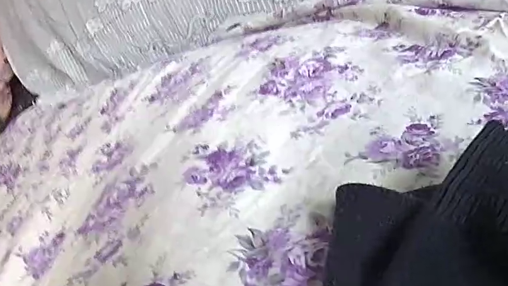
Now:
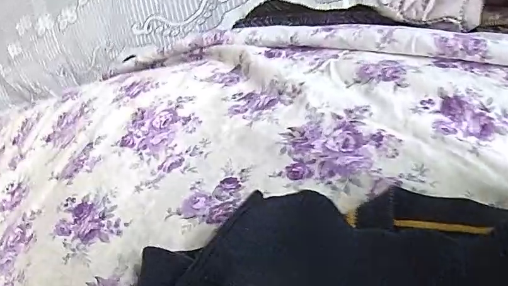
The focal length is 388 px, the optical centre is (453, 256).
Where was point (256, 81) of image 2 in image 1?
[415, 35]
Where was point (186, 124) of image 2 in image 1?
[344, 72]
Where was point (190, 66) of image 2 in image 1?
[322, 25]
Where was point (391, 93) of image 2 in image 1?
out of view
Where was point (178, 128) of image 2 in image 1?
[335, 76]
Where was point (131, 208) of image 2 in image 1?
[289, 155]
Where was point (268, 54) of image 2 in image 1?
[420, 12]
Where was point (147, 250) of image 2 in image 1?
[348, 188]
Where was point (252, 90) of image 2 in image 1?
[414, 43]
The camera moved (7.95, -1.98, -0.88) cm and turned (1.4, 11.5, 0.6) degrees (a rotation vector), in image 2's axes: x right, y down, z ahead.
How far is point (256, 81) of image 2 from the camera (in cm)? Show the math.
In image 1: (415, 35)
Lens distortion: too large to triangulate
Depth ≈ 26.3 cm
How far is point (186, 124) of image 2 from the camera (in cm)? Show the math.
In image 1: (344, 72)
Lens distortion: too large to triangulate
Depth ≈ 22.9 cm
